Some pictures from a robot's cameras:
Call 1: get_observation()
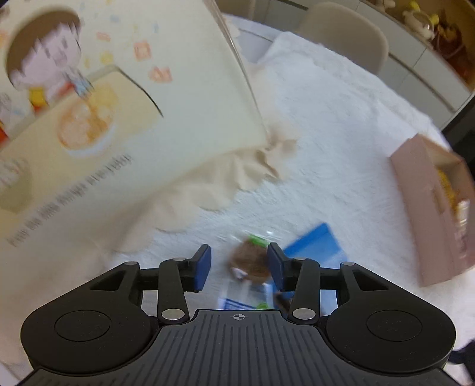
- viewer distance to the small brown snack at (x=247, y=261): 0.16 meters
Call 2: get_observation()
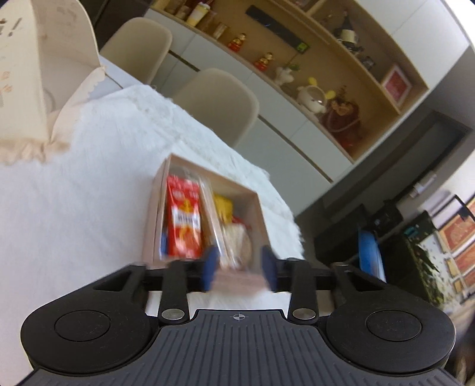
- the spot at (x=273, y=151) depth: 1.36 meters
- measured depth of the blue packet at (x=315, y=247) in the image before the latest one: 0.19 meters
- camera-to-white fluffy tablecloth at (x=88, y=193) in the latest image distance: 0.28 meters
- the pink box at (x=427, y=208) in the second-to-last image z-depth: 0.21 meters
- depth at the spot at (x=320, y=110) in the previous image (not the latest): 0.29 meters
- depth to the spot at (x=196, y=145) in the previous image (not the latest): 0.18 meters
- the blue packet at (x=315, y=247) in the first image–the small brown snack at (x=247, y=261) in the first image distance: 0.07 meters
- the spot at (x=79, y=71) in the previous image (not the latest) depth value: 0.09 meters
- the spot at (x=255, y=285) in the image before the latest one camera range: 0.17 meters
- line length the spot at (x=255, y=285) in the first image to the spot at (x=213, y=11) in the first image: 0.22 meters
